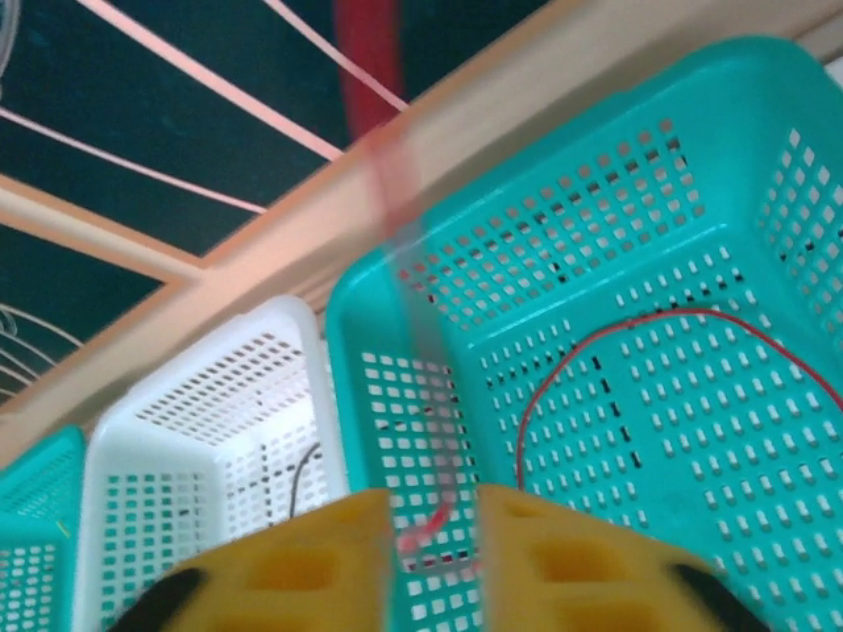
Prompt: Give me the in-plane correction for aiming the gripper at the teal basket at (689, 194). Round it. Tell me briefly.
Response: Approximately 14 centimeters to the right and 1 centimeter up.

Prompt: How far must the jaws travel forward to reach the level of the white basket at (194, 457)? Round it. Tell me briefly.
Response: 30 centimeters from the fingertips.

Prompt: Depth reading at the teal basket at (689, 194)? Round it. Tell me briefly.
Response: Roughly 28 centimeters.

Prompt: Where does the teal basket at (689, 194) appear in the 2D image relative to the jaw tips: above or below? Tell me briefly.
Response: In the 2D image, the teal basket at (689, 194) is above the jaw tips.

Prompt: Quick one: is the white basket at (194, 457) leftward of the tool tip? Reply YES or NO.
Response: YES.

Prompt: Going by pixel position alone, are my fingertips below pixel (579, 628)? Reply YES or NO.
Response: NO.

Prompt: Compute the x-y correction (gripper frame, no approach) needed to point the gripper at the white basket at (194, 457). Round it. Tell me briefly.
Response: Move 21 centimeters to the left and 25 centimeters down.

